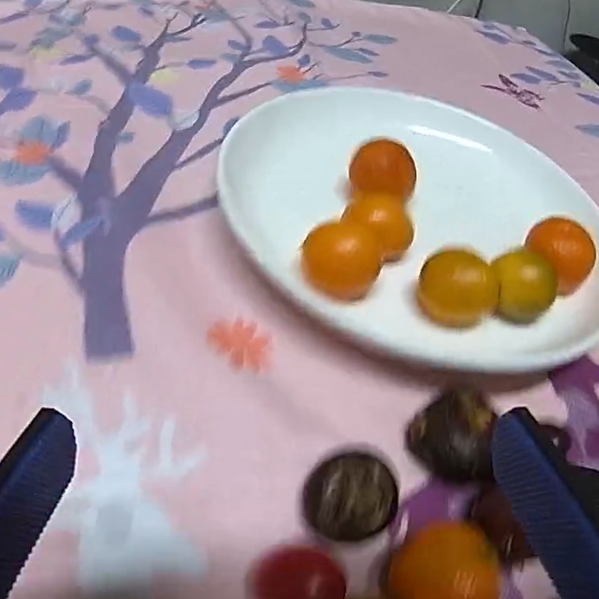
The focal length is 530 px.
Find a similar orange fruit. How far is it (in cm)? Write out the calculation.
Position in the image: (340, 256)
Endpoints: (301, 260), (383, 260)
Apparent size = 383 - 301 = 82 px
Actual size ~ 3.9 cm
Depth = focal length * actual size / apparent size = 530 * 3.9 / 82 = 25.2 cm
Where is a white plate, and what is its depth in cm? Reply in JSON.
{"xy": [485, 185], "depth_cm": 36.6}
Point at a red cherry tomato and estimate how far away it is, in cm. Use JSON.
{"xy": [297, 584], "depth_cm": 15.0}
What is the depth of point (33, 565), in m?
0.16
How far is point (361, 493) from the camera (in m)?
0.18
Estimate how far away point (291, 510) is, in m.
0.19
